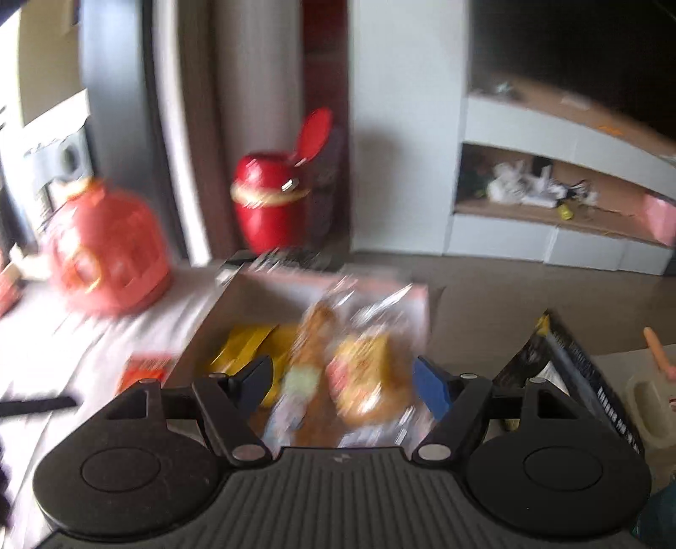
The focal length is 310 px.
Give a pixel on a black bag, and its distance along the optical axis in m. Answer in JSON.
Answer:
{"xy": [566, 380], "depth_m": 0.267}

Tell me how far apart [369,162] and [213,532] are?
1351 mm

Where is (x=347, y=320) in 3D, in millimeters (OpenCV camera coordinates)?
(5, 31, 288)

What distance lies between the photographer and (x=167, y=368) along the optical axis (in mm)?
289

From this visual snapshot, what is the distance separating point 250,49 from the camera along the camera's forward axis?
2.784ft

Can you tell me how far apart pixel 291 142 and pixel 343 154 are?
33.5cm

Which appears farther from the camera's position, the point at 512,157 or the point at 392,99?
the point at 512,157

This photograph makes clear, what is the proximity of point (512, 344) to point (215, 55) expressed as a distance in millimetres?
1544

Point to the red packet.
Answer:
[144, 372]

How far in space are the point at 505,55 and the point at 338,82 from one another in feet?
2.611

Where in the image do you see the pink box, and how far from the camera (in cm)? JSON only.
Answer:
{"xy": [254, 296], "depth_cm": 33.0}

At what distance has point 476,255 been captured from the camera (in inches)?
57.39

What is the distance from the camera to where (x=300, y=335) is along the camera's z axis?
0.852ft

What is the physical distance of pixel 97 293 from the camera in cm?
30.7

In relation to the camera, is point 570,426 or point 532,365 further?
point 532,365

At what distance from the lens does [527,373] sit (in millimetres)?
331

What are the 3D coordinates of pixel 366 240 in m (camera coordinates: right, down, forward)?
(0.117, -0.215, 1.489)

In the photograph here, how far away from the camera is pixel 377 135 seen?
3.873ft

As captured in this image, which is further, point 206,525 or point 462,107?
point 462,107

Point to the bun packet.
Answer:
[368,380]

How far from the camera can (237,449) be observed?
0.057 meters

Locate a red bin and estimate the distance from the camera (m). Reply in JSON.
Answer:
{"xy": [271, 203], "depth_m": 0.898}
